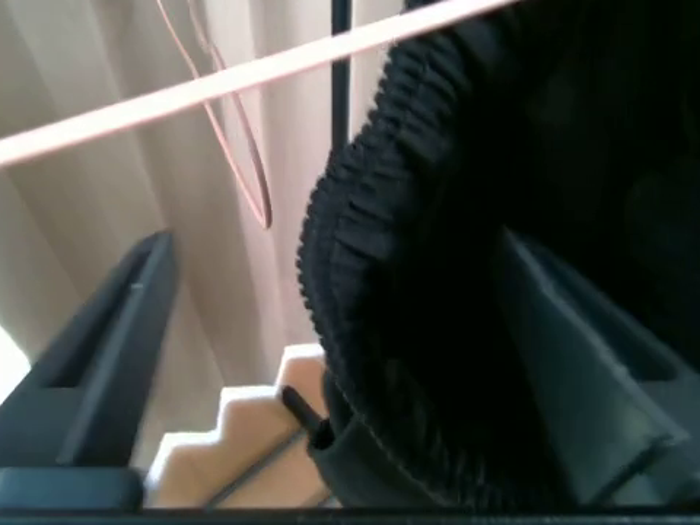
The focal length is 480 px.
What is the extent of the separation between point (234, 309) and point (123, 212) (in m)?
0.35

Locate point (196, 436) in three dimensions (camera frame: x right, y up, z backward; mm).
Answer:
(-384, -431, -1130)

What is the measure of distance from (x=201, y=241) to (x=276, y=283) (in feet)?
0.75

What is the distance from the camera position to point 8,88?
0.47 meters

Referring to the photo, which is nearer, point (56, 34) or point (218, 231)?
point (56, 34)

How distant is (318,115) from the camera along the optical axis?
77.5 cm

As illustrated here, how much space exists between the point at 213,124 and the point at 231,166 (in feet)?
0.28

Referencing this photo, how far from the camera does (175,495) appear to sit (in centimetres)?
102.8

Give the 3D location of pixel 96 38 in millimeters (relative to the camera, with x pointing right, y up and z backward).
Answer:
(-287, 254, -503)

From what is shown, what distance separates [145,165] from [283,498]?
796mm

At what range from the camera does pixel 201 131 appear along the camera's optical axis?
0.66m

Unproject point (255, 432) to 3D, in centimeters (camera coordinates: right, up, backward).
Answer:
(-23.8, -42.2, -115.1)

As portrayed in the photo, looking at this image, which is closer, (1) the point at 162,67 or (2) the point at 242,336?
(1) the point at 162,67

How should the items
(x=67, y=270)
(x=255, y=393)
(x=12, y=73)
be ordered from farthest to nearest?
(x=255, y=393)
(x=67, y=270)
(x=12, y=73)

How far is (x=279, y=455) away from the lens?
1114 millimetres

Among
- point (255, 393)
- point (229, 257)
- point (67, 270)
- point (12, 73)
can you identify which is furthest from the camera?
point (255, 393)

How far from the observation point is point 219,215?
2.542 ft

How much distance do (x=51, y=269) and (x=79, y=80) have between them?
11.03 inches

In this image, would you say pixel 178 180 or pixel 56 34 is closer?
pixel 56 34

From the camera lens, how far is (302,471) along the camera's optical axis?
109.0 centimetres

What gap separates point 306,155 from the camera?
0.81 m

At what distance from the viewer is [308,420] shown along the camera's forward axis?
3.840 feet

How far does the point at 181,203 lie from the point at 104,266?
0.15 meters
